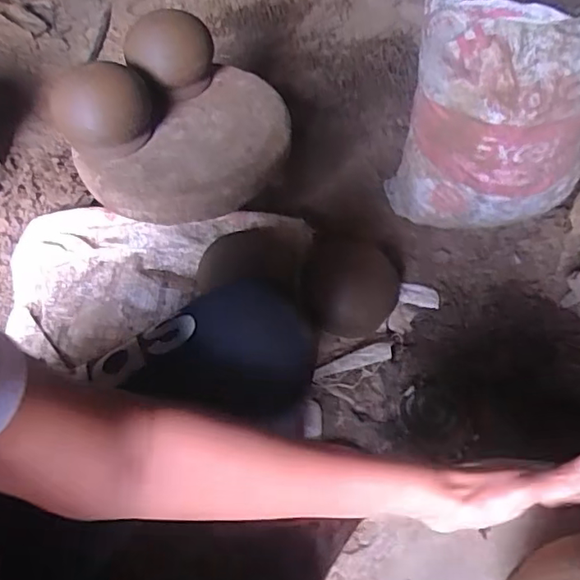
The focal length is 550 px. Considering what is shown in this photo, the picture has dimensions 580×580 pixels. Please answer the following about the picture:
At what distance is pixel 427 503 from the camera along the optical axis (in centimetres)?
37.5

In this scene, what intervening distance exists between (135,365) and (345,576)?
232 millimetres

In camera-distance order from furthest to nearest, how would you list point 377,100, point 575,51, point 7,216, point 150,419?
point 377,100 → point 7,216 → point 575,51 → point 150,419

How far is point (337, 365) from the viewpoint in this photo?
85.2cm

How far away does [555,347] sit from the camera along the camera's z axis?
821mm

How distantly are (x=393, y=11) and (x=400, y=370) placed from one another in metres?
0.884

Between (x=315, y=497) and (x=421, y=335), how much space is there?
0.569 m

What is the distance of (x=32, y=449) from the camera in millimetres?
272

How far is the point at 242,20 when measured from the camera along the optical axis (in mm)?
1432

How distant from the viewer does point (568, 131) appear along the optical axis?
854 millimetres

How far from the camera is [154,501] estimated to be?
34.0cm

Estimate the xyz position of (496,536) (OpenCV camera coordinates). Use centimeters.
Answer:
(16.3, 19.6, 45.5)

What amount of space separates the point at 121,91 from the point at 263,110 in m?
0.224

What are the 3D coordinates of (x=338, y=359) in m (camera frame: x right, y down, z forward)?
(0.072, 0.106, 0.856)

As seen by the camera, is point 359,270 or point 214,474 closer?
point 214,474

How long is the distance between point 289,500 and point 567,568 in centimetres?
18.1

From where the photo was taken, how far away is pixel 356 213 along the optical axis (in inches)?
41.31

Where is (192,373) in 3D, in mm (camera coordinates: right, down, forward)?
(-76, 64, 427)

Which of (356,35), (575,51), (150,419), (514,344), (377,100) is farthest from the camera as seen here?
(356,35)

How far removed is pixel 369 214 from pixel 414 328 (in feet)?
0.818

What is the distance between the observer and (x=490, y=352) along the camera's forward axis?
0.848 metres

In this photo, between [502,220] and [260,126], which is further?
[502,220]
